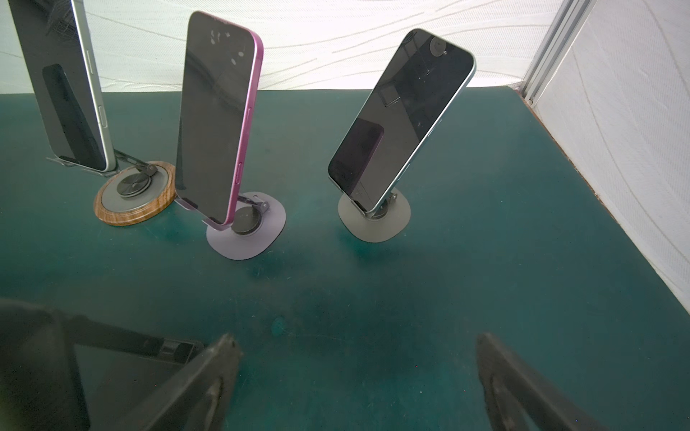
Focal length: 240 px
Query: Ranking the surface at (637, 321) and the pink phone at pixel (216, 119) by distance from the camera, which comes out farther?
(a) the surface at (637, 321)
(b) the pink phone at pixel (216, 119)
Result: a
Query: Ranking the surface at (110, 37) and the surface at (80, 24) by distance from the camera, which comes out farther?
(a) the surface at (80, 24)
(b) the surface at (110, 37)
Result: b
Query: Ranking the surface at (352, 176) and the surface at (592, 137) by distance from the camera, which comes out farther?
(a) the surface at (352, 176)
(b) the surface at (592, 137)
Result: b
Query: How far away from the viewer does the surface at (449, 16) sit?
(a) 290 cm
(b) 40 cm
(c) 149 cm
(d) 77 cm
Result: b
Query: need distance the surface at (110, 37) to the pink phone at pixel (216, 119)
(a) 87 cm
(b) 43 cm
Result: b
Query: What's the distance between the surface at (637, 321) and the surface at (352, 176)?
(a) 29 cm
(b) 16 cm
(c) 9 cm
(d) 5 cm
Result: a
Query: Depth estimate for the surface at (606, 158), please.
(a) 102 cm
(b) 173 cm
(c) 60 cm
(d) 35 cm
Result: d
